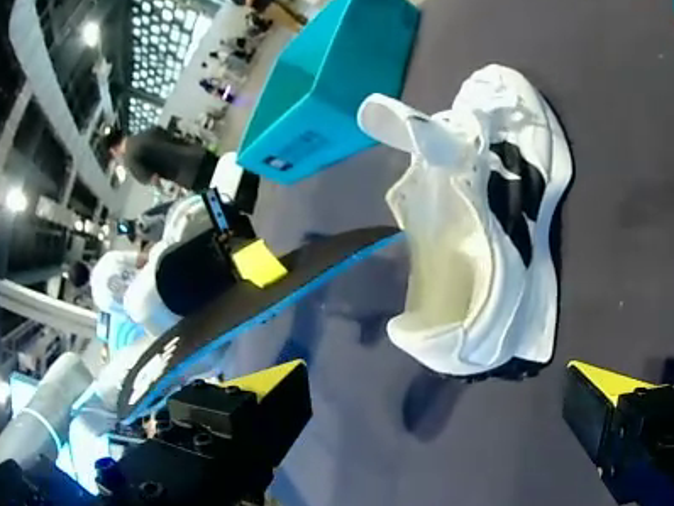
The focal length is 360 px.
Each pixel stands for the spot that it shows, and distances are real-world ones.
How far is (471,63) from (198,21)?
762.1cm

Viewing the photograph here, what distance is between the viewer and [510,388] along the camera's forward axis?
252mm

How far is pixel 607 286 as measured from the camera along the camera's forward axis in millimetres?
202

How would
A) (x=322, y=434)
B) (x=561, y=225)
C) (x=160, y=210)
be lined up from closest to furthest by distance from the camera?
(x=561, y=225), (x=322, y=434), (x=160, y=210)

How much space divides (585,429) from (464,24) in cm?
53.6

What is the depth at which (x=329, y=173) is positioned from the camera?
0.64 metres

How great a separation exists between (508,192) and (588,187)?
0.259 ft

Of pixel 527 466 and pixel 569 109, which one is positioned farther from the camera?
pixel 569 109

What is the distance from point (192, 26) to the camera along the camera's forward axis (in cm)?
580.8

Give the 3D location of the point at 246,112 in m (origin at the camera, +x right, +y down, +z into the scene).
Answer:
(-1.517, -2.114, 5.155)

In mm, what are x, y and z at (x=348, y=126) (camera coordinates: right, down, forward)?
(10, -181, 491)

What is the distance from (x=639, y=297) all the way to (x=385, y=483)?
0.33 meters

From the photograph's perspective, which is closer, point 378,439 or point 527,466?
point 527,466

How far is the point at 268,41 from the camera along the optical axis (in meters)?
6.09

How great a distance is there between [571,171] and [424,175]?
0.432ft

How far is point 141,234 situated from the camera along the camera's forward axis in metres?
3.11

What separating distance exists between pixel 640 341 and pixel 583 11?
35.1 cm

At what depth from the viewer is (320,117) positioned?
48.2cm

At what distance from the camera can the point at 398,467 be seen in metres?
0.33

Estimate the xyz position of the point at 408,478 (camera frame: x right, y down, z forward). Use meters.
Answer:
(0.059, 0.239, 0.319)

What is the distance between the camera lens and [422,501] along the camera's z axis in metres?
0.29

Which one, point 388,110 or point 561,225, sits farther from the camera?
point 561,225

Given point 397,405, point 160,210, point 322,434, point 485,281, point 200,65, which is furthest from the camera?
point 200,65
